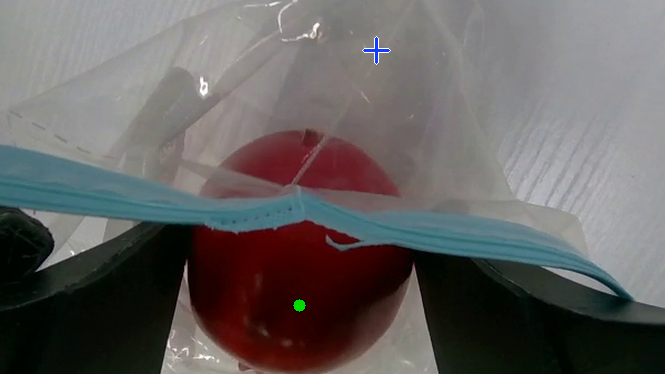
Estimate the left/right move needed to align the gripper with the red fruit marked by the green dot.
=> 0.001 meters right.
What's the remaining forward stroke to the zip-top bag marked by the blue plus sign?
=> 0.057 meters.
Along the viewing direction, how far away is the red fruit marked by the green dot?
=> 0.110 meters.
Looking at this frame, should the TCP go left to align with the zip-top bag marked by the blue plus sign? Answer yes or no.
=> No.
